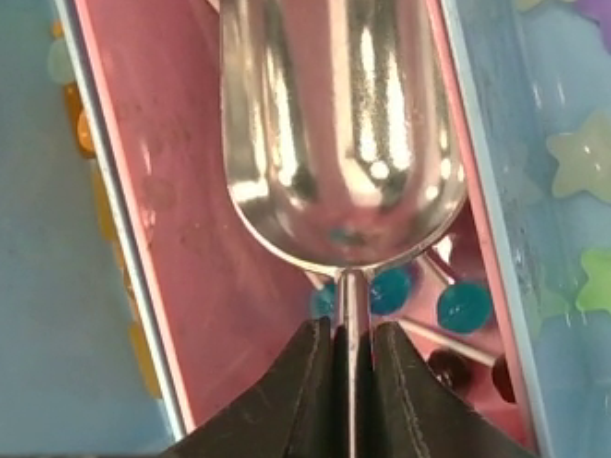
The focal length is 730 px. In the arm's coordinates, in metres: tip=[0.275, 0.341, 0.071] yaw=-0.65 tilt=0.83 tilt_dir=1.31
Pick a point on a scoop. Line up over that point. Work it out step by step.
Scoop: pixel (338, 139)
Where the gripper would land: (427, 295)
Error right in the image: about -0.007 m
Error up in the image: about 0.040 m
Image right, in the arm's axes = (cos(yaw), sin(yaw)) = (cos(-0.65), sin(-0.65)) = (0.796, -0.605)
Image up, in the arm's axes = (-sin(yaw), cos(yaw)) = (0.605, 0.796)
Move = error right * image right + error up * image up = -0.007 * (0.796, -0.605) + 0.040 * (0.605, 0.796) = (0.019, 0.036) m
New position = tip + move = (0.275, 0.341) + (0.019, 0.036) = (0.294, 0.377) m
Length of the move = sqrt(0.019^2 + 0.036^2) = 0.041 m
Lined up to begin with (within 0.02 m)? 0.041 >= 0.02, so no
